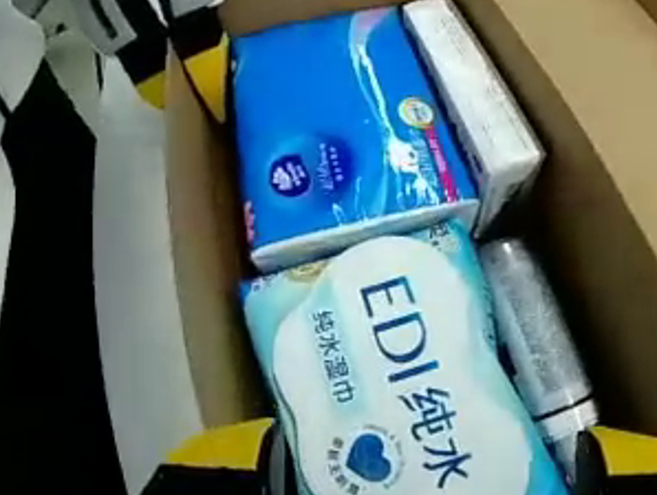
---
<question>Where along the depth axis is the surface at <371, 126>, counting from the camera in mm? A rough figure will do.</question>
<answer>196 mm</answer>
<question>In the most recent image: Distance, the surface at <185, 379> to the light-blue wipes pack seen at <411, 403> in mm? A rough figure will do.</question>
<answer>131 mm</answer>
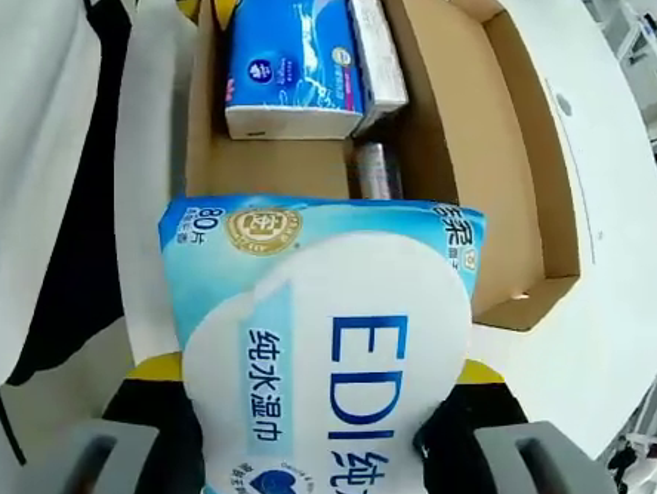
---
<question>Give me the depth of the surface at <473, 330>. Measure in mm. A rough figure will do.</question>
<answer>279 mm</answer>
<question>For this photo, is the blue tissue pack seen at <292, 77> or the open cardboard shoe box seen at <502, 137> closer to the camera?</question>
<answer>The blue tissue pack</answer>
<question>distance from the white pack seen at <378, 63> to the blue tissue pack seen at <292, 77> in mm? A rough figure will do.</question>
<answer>67 mm</answer>
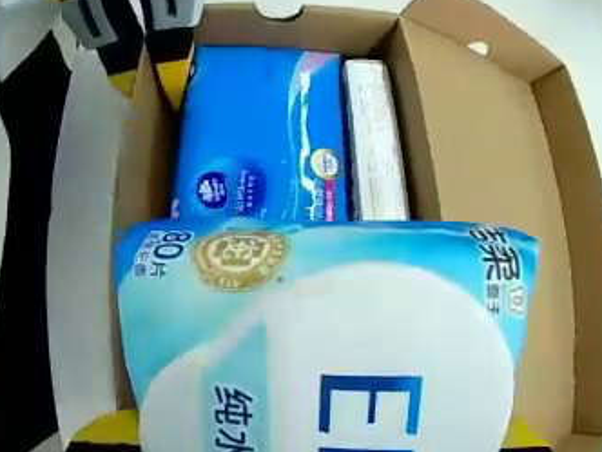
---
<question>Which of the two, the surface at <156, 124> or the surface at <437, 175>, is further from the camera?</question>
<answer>The surface at <156, 124></answer>
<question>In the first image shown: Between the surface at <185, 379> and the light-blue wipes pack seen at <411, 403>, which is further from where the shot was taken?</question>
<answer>The surface at <185, 379></answer>
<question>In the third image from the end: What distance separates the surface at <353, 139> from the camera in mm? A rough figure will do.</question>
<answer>194 mm</answer>
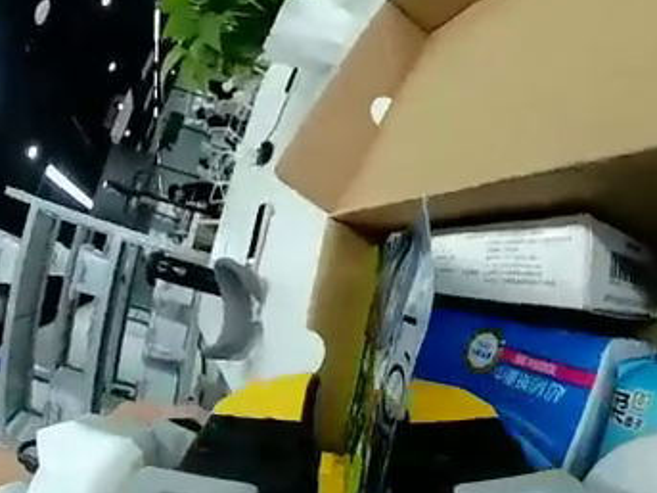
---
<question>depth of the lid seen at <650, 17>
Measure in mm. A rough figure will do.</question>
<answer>74 mm</answer>
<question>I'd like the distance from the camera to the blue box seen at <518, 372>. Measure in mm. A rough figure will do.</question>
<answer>117 mm</answer>
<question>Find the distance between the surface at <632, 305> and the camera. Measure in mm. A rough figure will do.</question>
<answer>105 mm</answer>
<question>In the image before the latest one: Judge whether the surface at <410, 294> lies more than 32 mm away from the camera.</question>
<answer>Yes</answer>
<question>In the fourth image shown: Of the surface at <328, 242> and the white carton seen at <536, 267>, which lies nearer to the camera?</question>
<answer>The white carton seen at <536, 267></answer>
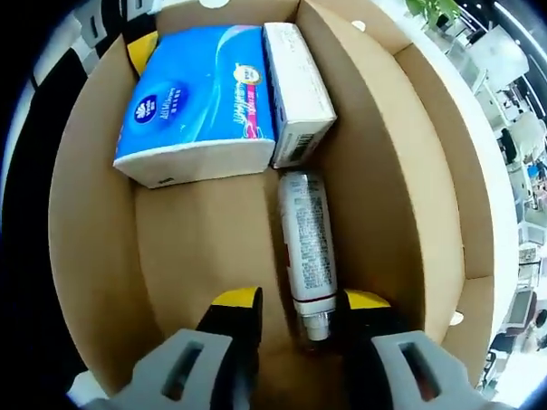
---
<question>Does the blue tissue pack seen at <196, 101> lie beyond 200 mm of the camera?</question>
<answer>No</answer>
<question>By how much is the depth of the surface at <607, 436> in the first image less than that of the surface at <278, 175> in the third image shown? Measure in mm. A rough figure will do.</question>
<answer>115 mm</answer>
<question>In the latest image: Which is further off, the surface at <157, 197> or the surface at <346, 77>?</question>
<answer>The surface at <157, 197></answer>
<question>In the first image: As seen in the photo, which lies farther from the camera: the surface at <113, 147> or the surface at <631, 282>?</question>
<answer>The surface at <113, 147></answer>
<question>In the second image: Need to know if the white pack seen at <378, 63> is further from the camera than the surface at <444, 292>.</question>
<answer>Yes</answer>
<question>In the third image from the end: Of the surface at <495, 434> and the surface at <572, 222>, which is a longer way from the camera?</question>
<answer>The surface at <572, 222></answer>
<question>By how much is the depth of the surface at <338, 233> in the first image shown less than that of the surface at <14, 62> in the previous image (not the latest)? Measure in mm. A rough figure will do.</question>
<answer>1975 mm</answer>
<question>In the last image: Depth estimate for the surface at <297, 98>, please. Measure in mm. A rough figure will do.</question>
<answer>89 mm</answer>
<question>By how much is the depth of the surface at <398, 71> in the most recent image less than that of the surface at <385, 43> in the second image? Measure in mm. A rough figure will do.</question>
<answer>76 mm</answer>
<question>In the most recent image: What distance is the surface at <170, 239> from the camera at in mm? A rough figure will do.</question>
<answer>126 mm</answer>
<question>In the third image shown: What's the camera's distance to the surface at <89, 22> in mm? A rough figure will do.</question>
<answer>164 mm</answer>
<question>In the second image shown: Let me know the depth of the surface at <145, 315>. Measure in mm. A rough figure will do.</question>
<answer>214 mm</answer>
